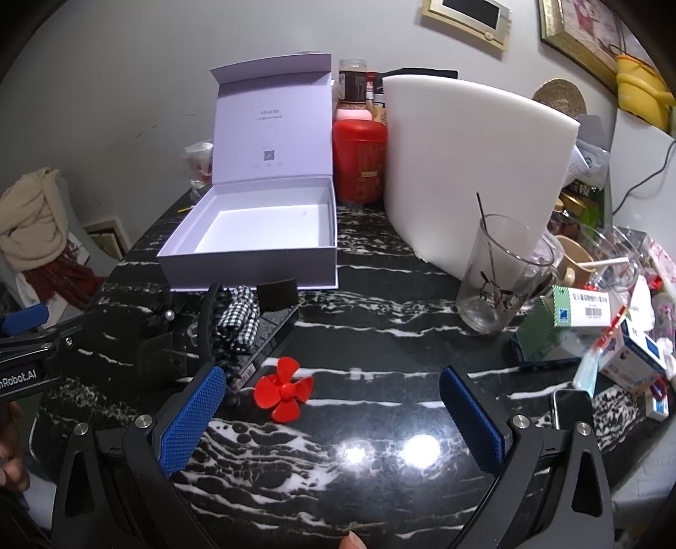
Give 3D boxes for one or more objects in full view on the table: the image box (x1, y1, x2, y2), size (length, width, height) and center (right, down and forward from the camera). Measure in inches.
red fan blade: [272, 400, 300, 423], [0.9, 0.5, 0.6], [-1.6, 4.4, 7.3] in

